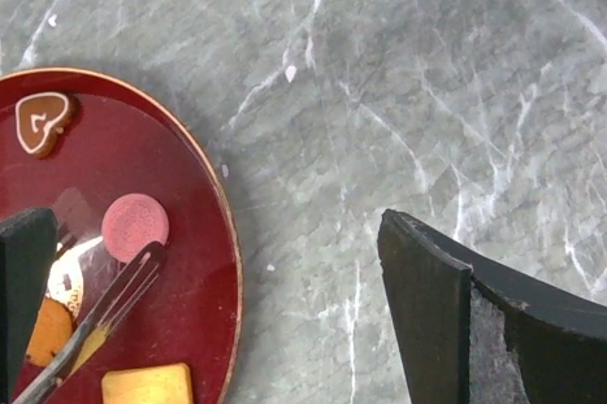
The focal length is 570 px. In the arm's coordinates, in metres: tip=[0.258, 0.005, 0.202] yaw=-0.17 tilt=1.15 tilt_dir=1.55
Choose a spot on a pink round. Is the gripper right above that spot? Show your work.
Pink round: pixel (133, 225)
Going straight down, the gripper lands at: (336, 265)
Error right in the picture ≈ -0.126 m
Error up in the picture ≈ 0.027 m
Picture right, in the arm's axes = (cos(yaw), sin(yaw)) = (cos(-0.17), sin(-0.17)) = (0.986, -0.169)
Picture up, in the arm's axes = (-sin(yaw), cos(yaw)) = (0.169, 0.986)
Move = error right * picture right + error up * picture up = -0.126 * (0.986, -0.169) + 0.027 * (0.169, 0.986) = (-0.120, 0.048) m
Target = tip + move = (0.258, 0.005) + (-0.120, 0.048) = (0.138, 0.053) m
Distance to move = sqrt((-0.120)^2 + 0.048^2) = 0.129 m
Lined up (within 0.02 m)? 0.129 >= 0.02, so no
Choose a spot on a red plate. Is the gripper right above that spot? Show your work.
Red plate: pixel (125, 151)
Going straight down, the gripper lands at: (336, 265)
Error right in the picture ≈ -0.138 m
Error up in the picture ≈ 0.078 m
Picture right, in the arm's axes = (cos(yaw), sin(yaw)) = (cos(-0.17), sin(-0.17)) = (0.986, -0.169)
Picture up, in the arm's axes = (-sin(yaw), cos(yaw)) = (0.169, 0.986)
Move = error right * picture right + error up * picture up = -0.138 * (0.986, -0.169) + 0.078 * (0.169, 0.986) = (-0.123, 0.100) m
Target = tip + move = (0.258, 0.005) + (-0.123, 0.100) = (0.135, 0.105) m
Distance to move = sqrt((-0.123)^2 + 0.100^2) = 0.159 m
Lined up (within 0.02 m)? 0.159 >= 0.02, so no
